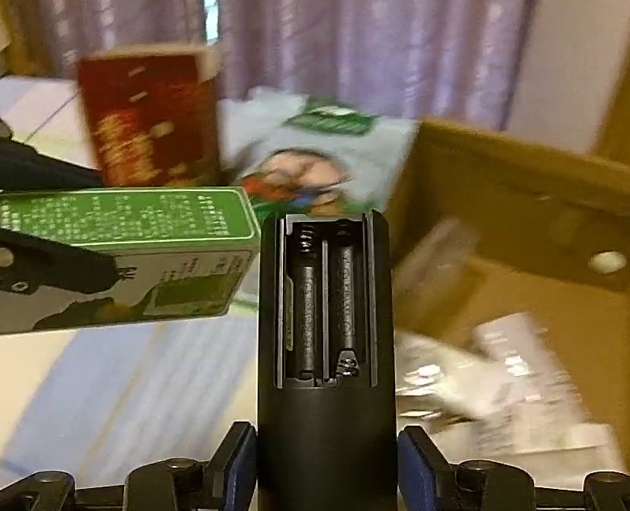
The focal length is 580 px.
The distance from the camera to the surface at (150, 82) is 39.9 centimetres.
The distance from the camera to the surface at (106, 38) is 153.4 centimetres.
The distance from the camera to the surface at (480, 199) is 43.5 centimetres.
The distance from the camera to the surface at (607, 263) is 43.7 centimetres.
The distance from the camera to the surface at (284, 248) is 15.2 centimetres.
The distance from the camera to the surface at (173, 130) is 42.9 centimetres.
